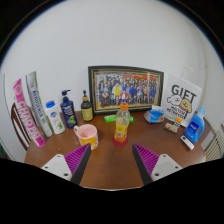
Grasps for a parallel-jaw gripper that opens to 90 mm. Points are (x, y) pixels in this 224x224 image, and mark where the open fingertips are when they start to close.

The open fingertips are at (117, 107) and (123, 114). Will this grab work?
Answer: Yes

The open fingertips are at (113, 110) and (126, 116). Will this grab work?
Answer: No

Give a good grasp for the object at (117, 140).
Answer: [[115, 110], [128, 108]]

